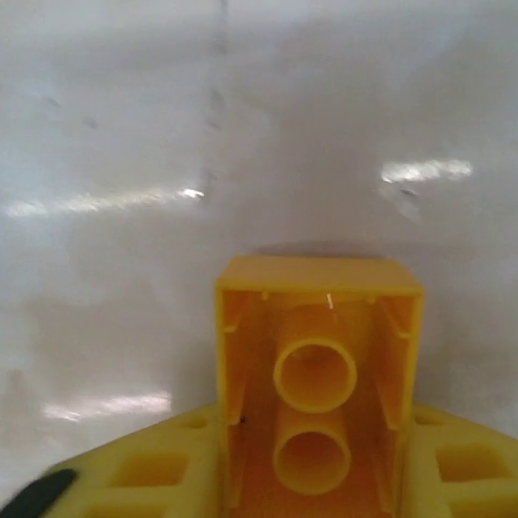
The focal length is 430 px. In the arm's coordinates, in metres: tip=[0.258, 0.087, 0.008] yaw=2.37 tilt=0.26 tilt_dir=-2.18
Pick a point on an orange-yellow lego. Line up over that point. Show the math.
Orange-yellow lego: pixel (318, 357)
Going straight down, the gripper lands at: (299, 423)
Error right in the image ≈ 0.003 m
Error up in the image ≈ 0.020 m
Image right, in the arm's axes = (cos(yaw), sin(yaw)) = (cos(2.37), sin(2.37)) = (-0.717, 0.697)
Image up, in the arm's axes = (-sin(yaw), cos(yaw)) = (-0.697, -0.717)
Move = error right · image right + error up · image up = 0.003 · (-0.717, 0.697) + 0.020 · (-0.697, -0.717) = (-0.016, -0.012) m
Target = tip + move = (0.258, 0.087) + (-0.016, -0.012) = (0.242, 0.075) m
Length of the move = √((-0.016)² + (-0.012)²) = 0.02000 m
Lined up before moving (within 0.02 m)? 0.02000 ≥ 0.02, so no
